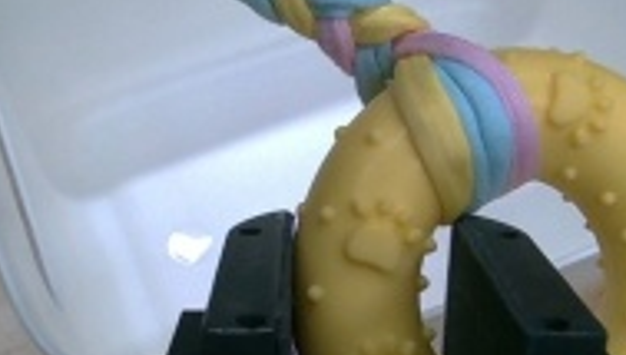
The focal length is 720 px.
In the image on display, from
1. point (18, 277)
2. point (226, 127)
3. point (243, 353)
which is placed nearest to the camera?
point (243, 353)

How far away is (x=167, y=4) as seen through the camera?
0.303 metres

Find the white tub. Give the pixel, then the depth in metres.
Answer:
(147, 147), 0.316 metres

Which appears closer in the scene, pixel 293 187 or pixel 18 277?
pixel 18 277

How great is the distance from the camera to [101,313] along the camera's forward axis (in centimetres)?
27.8

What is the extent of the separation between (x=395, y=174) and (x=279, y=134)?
246 millimetres

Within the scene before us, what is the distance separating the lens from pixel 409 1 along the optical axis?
14.42 inches

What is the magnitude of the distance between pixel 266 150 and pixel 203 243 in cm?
5.2

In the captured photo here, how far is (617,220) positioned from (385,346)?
0.034 m

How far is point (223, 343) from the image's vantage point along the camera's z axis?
7.2 cm

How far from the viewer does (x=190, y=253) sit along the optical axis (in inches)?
11.82

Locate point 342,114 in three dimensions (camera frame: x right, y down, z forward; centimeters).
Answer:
(1.4, -2.9, 33.9)

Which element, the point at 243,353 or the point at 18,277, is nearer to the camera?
the point at 243,353

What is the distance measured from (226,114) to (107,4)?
0.071 metres

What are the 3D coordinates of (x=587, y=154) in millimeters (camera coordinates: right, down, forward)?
(33, -3, 88)

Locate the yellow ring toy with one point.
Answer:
(614, 174)

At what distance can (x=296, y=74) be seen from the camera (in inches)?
13.47

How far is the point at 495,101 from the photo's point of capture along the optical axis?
84mm

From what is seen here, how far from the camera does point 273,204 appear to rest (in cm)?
31.4
